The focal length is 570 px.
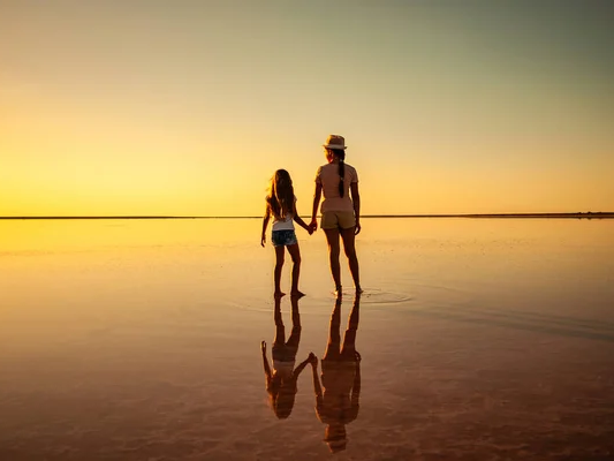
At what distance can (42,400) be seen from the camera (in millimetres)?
4333

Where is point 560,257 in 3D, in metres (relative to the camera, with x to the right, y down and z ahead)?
(7.87, 0.84, 18.05)

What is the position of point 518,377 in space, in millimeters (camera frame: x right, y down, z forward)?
(1813, 1257, 4961)

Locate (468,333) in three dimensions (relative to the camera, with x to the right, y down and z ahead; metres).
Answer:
(1.92, 1.23, 6.90)

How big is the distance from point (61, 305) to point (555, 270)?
444 inches

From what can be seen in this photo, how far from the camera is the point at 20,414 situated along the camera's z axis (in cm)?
401

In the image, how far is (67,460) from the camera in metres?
3.23

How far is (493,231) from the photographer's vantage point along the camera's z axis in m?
47.6

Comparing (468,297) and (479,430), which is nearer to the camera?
(479,430)

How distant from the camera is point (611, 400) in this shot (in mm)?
4272

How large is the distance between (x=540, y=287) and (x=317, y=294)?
14.2ft

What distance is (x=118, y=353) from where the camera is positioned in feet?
19.4

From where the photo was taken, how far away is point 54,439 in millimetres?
3541

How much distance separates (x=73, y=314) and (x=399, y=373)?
5.34 metres

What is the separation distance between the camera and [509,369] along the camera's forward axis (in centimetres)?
524

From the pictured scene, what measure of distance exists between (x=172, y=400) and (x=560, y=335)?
4613 mm

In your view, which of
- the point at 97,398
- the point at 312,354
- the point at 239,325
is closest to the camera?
the point at 97,398

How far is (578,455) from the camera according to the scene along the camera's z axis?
3276 millimetres

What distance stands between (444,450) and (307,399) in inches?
49.6

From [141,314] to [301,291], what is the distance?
12.2 feet

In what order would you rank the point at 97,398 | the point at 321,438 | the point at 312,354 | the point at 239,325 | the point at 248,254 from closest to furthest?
the point at 321,438, the point at 97,398, the point at 312,354, the point at 239,325, the point at 248,254

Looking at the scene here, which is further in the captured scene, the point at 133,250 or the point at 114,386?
the point at 133,250

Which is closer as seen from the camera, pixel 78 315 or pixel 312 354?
pixel 312 354
